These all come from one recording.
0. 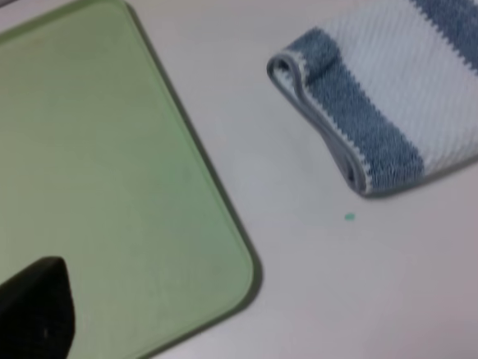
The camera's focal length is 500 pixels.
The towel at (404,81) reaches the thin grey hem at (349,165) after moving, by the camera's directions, 5 cm to the left, 7 cm down and 1 cm back.
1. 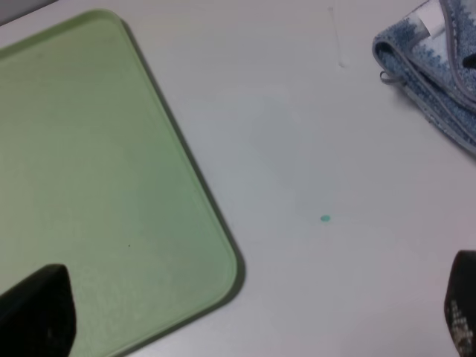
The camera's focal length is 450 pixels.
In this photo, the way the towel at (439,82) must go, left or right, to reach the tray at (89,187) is left.
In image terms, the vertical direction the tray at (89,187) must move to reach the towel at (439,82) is up.
